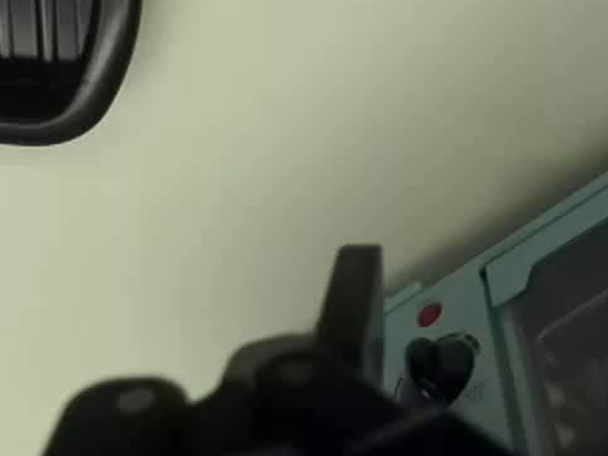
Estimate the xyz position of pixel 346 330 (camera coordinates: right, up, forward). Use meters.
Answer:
(0.006, -0.014, 0.130)

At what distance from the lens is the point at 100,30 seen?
36.6 centimetres

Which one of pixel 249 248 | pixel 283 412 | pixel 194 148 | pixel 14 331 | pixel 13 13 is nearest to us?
pixel 283 412

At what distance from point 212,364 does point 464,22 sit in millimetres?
218

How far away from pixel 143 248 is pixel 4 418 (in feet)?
0.434

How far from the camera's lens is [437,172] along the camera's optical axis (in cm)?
41.5

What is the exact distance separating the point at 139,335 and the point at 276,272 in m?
0.077

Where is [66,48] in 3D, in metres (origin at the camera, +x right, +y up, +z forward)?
(-0.093, 0.072, 0.383)

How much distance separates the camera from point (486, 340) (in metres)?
0.369

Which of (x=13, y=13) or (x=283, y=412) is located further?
(x=13, y=13)

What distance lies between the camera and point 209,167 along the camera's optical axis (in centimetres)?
42.1

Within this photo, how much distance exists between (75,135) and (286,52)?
9.2cm

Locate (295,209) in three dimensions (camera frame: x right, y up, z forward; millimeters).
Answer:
(-3, 9, 430)

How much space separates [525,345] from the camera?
35.6 cm

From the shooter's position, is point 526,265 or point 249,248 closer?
point 526,265

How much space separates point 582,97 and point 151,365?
251 mm

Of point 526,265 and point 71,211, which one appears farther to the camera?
point 71,211

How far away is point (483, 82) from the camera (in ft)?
1.275

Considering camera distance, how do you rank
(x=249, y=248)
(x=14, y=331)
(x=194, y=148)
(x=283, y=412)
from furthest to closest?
(x=14, y=331), (x=249, y=248), (x=194, y=148), (x=283, y=412)

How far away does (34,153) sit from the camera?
0.422 metres

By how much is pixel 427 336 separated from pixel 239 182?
0.109m

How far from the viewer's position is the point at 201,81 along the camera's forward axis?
1.304 ft

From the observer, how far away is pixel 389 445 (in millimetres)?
96
